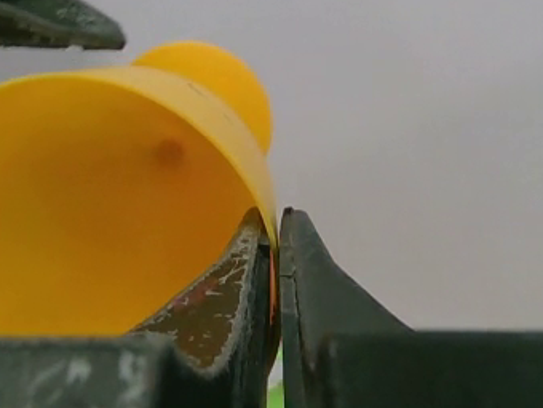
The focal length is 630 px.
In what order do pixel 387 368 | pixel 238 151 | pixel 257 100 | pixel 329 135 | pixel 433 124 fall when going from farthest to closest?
1. pixel 329 135
2. pixel 433 124
3. pixel 257 100
4. pixel 238 151
5. pixel 387 368

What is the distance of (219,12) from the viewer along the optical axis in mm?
653

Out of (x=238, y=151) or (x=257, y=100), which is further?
(x=257, y=100)

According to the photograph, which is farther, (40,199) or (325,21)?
(325,21)

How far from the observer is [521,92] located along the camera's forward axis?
557mm

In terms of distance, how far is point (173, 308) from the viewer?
9.2cm

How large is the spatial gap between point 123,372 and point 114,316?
5.85 inches

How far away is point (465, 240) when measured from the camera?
0.632 metres

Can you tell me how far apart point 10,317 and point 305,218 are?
3.03 inches

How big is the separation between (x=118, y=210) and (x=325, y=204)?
511 mm

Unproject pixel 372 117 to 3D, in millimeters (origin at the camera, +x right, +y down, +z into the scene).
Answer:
(103, -88, 626)

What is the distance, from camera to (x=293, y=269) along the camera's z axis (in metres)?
0.107

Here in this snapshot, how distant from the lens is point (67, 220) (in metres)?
0.175

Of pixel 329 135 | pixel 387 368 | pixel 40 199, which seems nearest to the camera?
pixel 387 368

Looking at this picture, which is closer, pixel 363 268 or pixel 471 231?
pixel 471 231

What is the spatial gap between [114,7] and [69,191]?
1.932ft

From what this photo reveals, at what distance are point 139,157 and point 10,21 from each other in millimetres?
75

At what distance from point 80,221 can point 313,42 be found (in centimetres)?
48.5

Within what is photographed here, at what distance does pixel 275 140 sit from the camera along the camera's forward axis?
683 mm

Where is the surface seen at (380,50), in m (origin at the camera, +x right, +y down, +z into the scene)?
(0.107, -0.150, 0.597)

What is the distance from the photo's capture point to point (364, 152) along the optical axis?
25.35 inches

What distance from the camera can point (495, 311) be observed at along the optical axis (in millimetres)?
646

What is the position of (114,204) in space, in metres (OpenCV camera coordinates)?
(-0.045, 0.000, 0.183)
